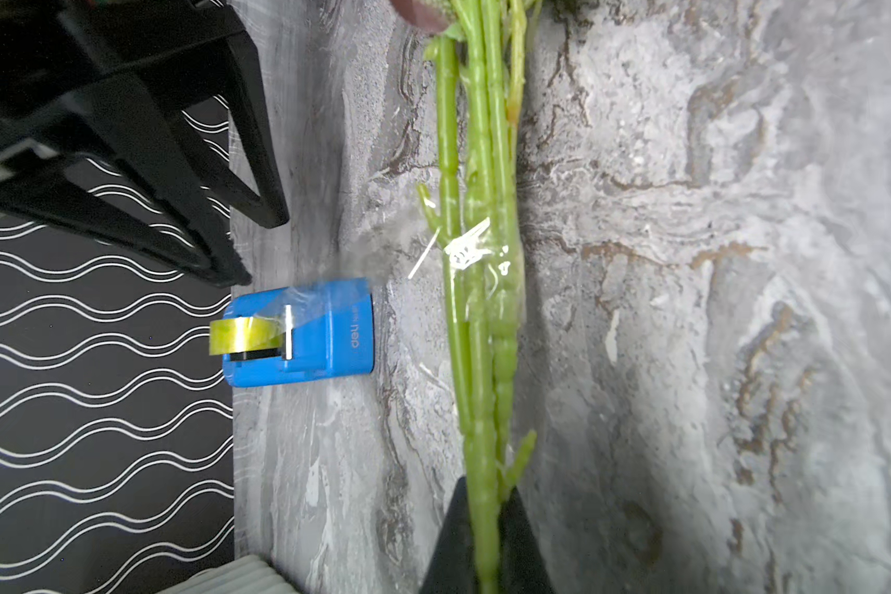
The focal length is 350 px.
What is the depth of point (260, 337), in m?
0.183
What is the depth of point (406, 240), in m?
0.174
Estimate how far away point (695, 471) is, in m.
0.089
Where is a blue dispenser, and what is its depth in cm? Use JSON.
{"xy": [324, 331], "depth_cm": 17.6}
